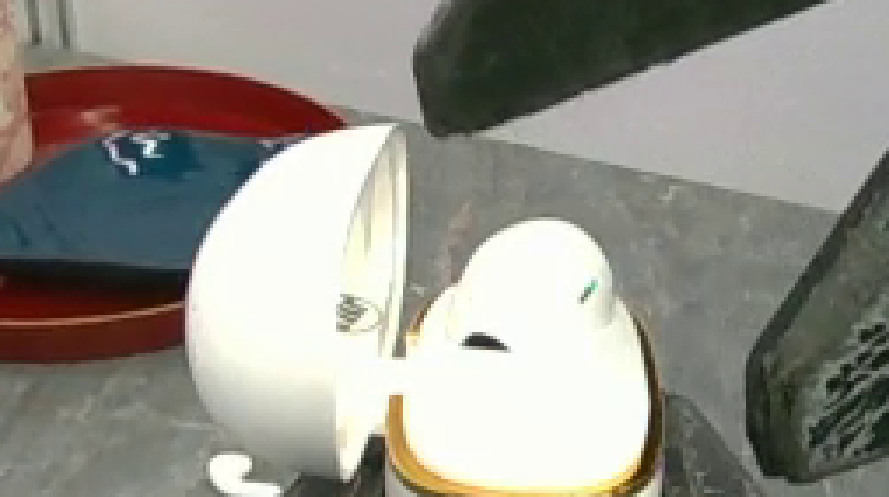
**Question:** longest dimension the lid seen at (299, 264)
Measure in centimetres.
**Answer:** About 3.1 centimeters, I think.

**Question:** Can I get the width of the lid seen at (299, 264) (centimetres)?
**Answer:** Approximately 2.1 centimeters.

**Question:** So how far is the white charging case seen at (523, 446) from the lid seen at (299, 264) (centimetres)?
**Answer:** Close to 2.9 centimeters.

